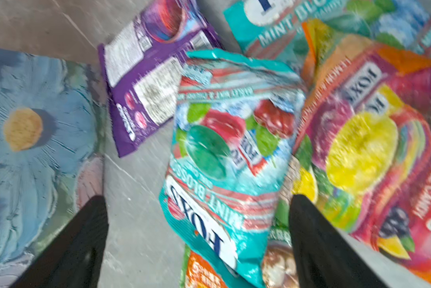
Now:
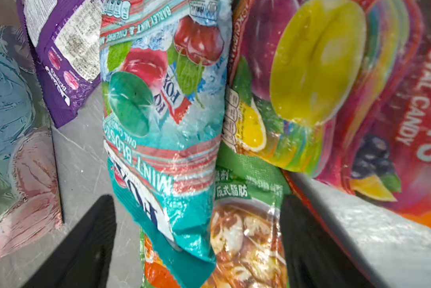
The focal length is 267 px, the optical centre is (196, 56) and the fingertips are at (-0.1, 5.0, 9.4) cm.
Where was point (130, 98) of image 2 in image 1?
[208, 147]
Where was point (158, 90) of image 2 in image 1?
[235, 147]
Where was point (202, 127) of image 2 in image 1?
[271, 181]
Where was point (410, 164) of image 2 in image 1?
[421, 232]
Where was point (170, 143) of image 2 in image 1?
[245, 188]
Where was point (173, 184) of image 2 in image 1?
[243, 221]
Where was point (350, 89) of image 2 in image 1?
[384, 173]
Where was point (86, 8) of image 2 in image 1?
[167, 67]
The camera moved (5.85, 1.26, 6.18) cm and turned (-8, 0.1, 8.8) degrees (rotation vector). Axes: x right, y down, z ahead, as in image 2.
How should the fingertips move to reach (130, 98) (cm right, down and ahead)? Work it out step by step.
In image 1: (208, 147)
Lens distortion: small
With the camera's turn undone = (208, 147) rotated by (8, -0.1, -8.8) degrees = (218, 104)
Parallax in x = 218 − 130 = 88 px
Pixels from centre = 218 − 196 = 22 px
Depth = (focal length × move right − pixels from centre × move ahead) ÷ parallax = (267 × 5.85 − 22 × 6.18) ÷ 88 = (1561.95 − 135.96) ÷ 88 = 1425.99 ÷ 88 = 16.2 cm
Right of the camera = (x − centre x) × depth ÷ focal length = (130 − 196) × 16.2 ÷ 267 = -4.0 cm
Down from the camera = (y − centre y) × depth ÷ focal length = (98 − 56) × 16.2 ÷ 267 = 2.5 cm
From the fingertips = (right, down, depth) − fingertips = (-4.0, 2.5, 16.2) − (-0.1, 5.0, 9.4) = (-3.9, -2.5, 6.8) cm
If I closed now, would that point be between the fingertips? no
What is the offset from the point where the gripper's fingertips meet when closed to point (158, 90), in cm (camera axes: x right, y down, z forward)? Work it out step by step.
In image 1: (235, 147)
Lens distortion: small
With the camera's turn undone = (235, 147) rotated by (8, -0.1, -8.8) degrees = (243, 101)
Parallax in x = 243 − 158 = 85 px
Pixels from centre = 243 − 196 = 47 px
Depth = (focal length × move right − pixels from centre × move ahead) ÷ parallax = (267 × 5.85 − 47 × 6.18) ÷ 85 = (1561.95 − 290.46) ÷ 85 = 1271.49 ÷ 85 = 15.0 cm
Right of the camera = (x − centre x) × depth ÷ focal length = (158 − 196) × 15.0 ÷ 267 = -2.1 cm
Down from the camera = (y − centre y) × depth ÷ focal length = (90 − 56) × 15.0 ÷ 267 = 1.9 cm
From the fingertips = (right, down, depth) − fingertips = (-2.1, 1.9, 15.0) − (-0.1, 5.0, 9.4) = (-2.0, -3.1, 5.6) cm
If I closed now, would that point be between the fingertips? no
